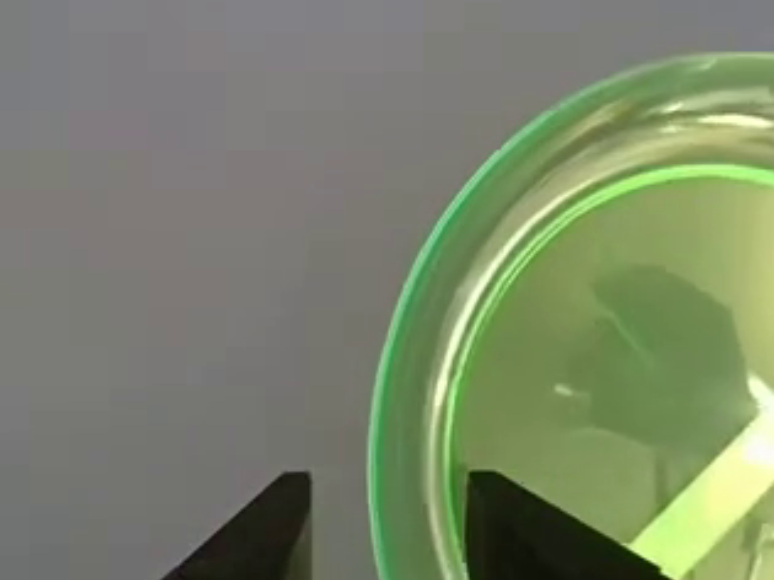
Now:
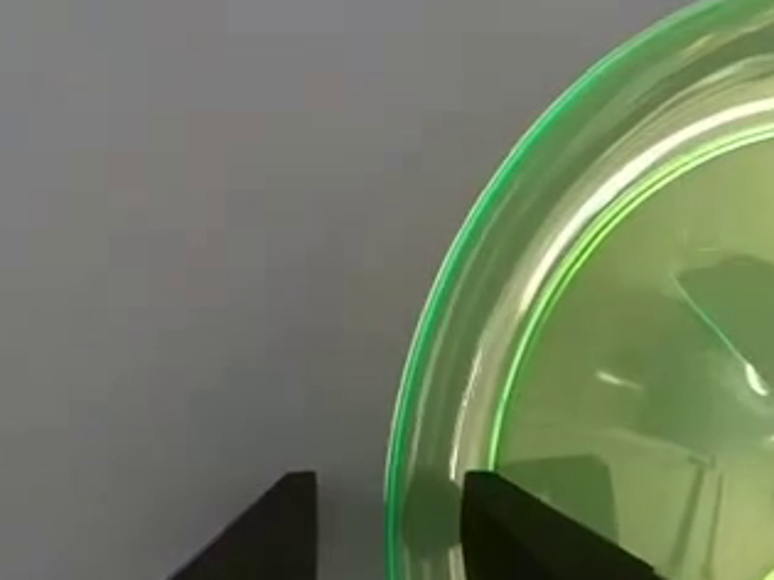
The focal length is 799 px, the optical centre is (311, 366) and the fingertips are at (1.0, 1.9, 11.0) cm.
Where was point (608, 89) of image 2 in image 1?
[527, 150]
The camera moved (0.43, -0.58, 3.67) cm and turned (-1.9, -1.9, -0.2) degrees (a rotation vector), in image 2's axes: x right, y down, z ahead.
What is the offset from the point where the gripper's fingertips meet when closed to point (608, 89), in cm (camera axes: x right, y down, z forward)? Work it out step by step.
Same point in image 1: (527, 150)
Lens distortion: small
Corrected for the turn = (527, 150) rotated by (1.9, 1.9, 0.2) degrees = (559, 120)
Parallax in x = 559 - 608 = -49 px
Pixels from centre = 559 - 311 = 248 px
Depth = (focal length * move right - pixels from centre * move ahead) / parallax = (799 * 0.43 - 248 * 3.67) / (-49) = (343.57 - 910.16) / (-49) = -566.59 / (-49) = 11.6 cm
Right of the camera = (x - centre x) * depth / focal length = (608 - 311) * 11.6 / 799 = 4.3 cm
Down from the camera = (y - centre y) * depth / focal length = (89 - 366) * 11.6 / 799 = -4.0 cm
From the fingertips = (right, down, depth) - fingertips = (4.3, -4.0, 11.6) - (1.0, 1.9, 11.0) = (3.3, -5.9, 0.6) cm
Would closing now pinch that exact spot? no
